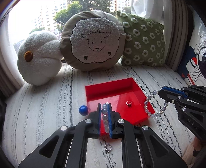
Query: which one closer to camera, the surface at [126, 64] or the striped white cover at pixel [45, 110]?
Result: striped white cover at pixel [45, 110]
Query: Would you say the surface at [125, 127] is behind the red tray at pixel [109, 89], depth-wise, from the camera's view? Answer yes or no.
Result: No.
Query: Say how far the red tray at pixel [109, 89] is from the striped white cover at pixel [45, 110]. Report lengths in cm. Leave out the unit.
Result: 30.3
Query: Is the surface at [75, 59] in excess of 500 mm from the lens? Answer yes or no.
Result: No.
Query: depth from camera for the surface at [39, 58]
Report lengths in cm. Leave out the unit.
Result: 28.3
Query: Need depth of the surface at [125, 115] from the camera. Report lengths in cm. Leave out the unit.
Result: 26.2
